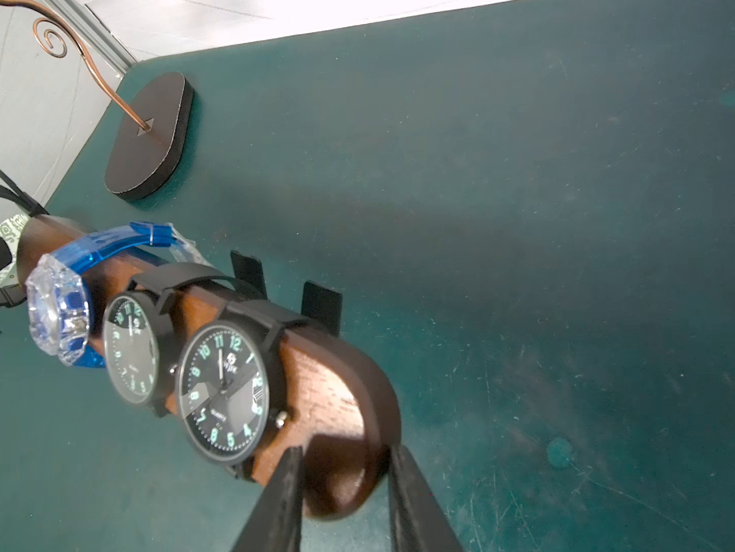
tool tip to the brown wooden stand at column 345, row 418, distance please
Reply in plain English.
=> The brown wooden stand at column 345, row 418 is located 13mm from the end effector's fingertips.
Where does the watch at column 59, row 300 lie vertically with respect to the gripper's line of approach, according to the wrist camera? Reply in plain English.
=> Looking through the wrist camera, the vertical separation between the gripper's forward line and the watch at column 59, row 300 is 14mm up.
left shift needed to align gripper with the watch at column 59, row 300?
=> yep
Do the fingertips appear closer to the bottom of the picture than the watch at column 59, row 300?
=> Yep.
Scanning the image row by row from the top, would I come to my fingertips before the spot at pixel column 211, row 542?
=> Yep.
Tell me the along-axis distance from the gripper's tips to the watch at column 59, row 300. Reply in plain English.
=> Only counting the approach direction, the watch at column 59, row 300 is forward of the fingertip plane by 59mm.
